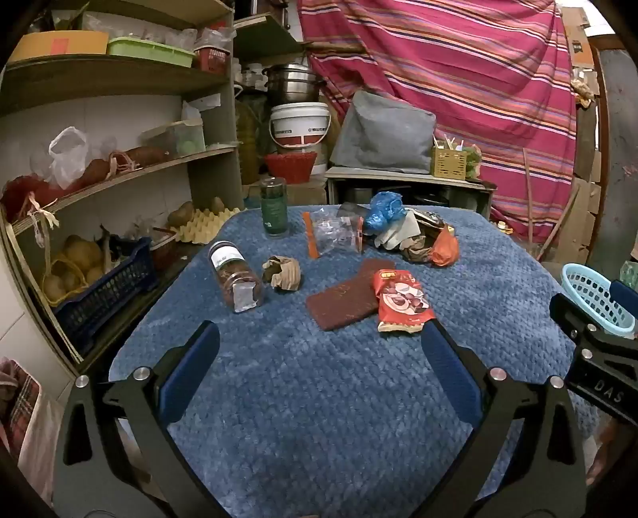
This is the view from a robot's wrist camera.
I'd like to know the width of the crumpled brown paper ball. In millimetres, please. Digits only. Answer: 61
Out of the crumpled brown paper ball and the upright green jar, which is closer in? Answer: crumpled brown paper ball
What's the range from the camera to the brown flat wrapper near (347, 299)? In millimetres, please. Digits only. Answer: 311
